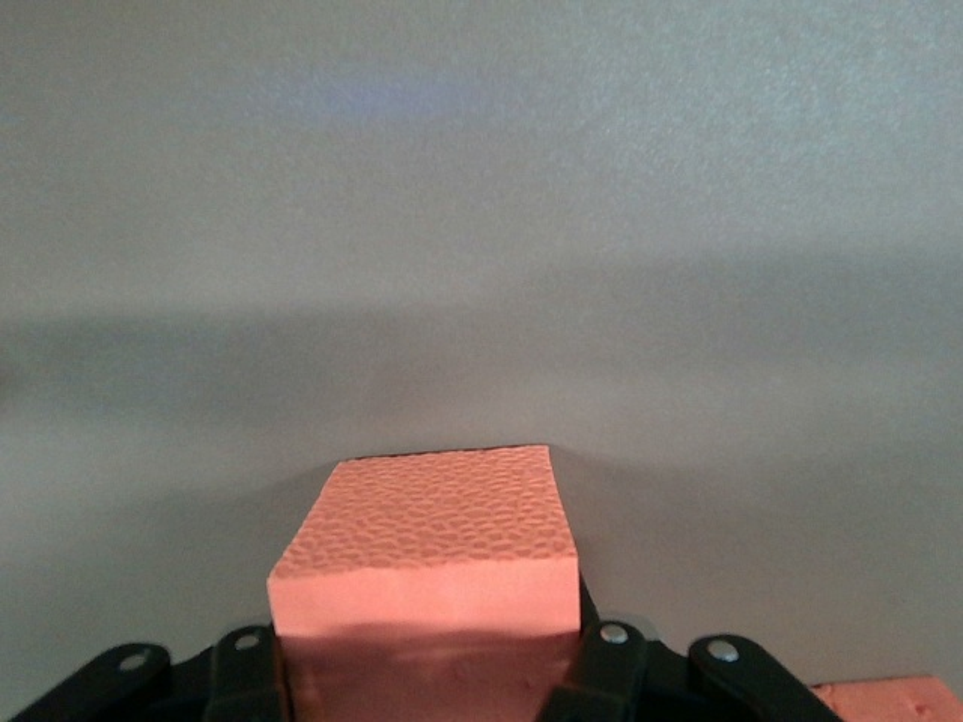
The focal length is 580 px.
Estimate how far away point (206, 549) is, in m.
0.177
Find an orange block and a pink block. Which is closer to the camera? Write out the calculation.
Orange block: at (908, 698), depth ≈ 17.8 cm
Pink block: at (423, 590), depth ≈ 10.6 cm
Depths: 10.6 < 17.8
Answer: pink block
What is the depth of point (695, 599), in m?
0.178
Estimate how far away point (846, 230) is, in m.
0.151
